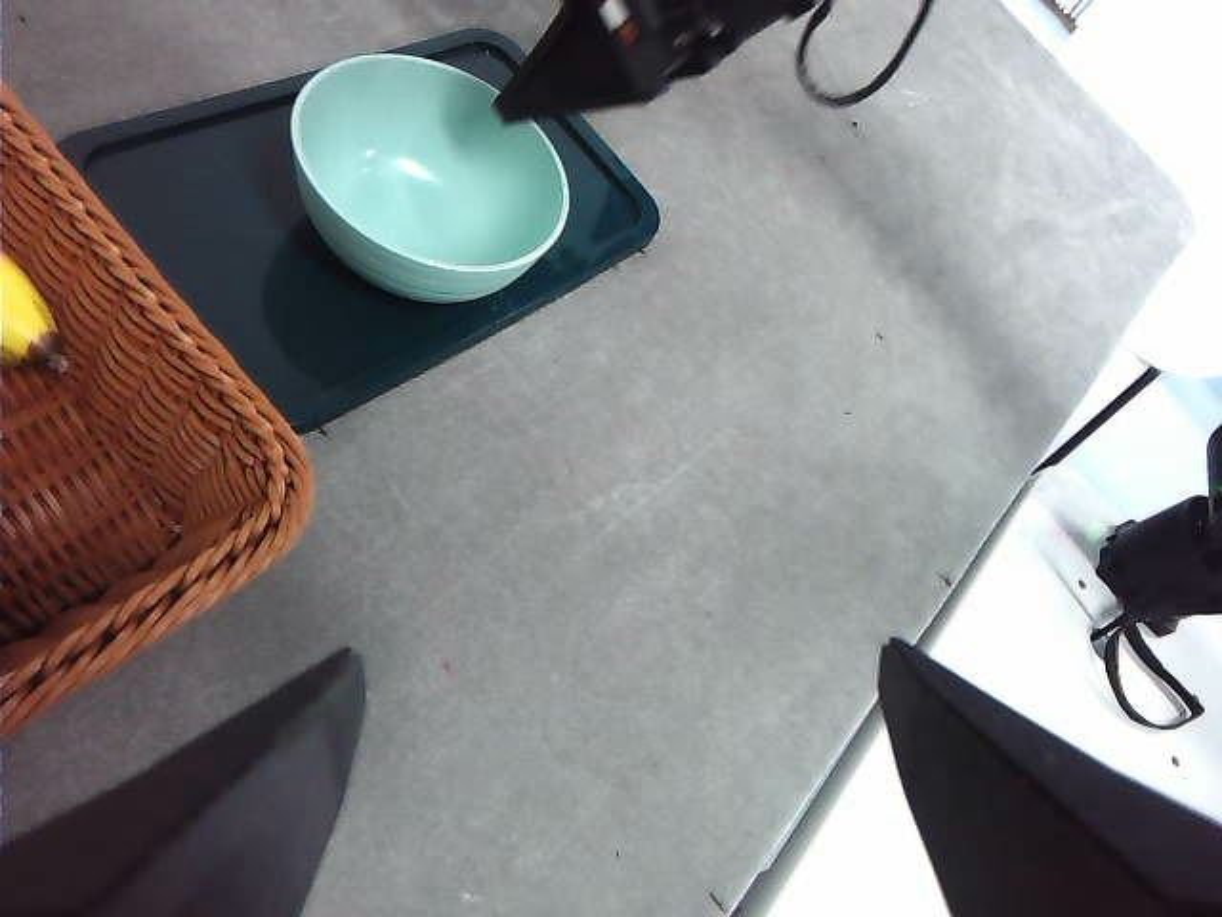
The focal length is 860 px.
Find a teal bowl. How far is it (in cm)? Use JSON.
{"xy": [440, 199], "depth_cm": 43.6}
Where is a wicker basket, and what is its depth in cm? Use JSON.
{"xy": [159, 482], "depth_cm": 31.5}
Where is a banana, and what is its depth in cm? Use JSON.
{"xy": [31, 339], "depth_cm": 28.9}
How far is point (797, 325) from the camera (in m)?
0.518
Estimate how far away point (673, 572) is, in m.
0.403
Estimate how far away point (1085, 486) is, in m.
0.565
